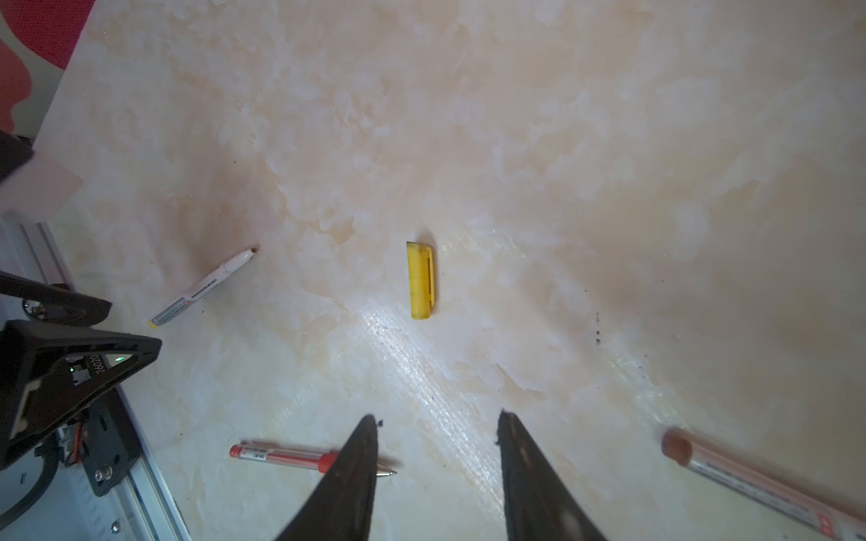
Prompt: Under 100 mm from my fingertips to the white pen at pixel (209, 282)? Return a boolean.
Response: false

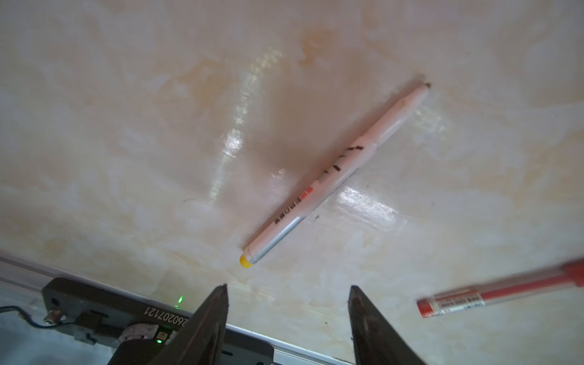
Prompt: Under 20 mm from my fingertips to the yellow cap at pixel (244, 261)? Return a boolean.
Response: false

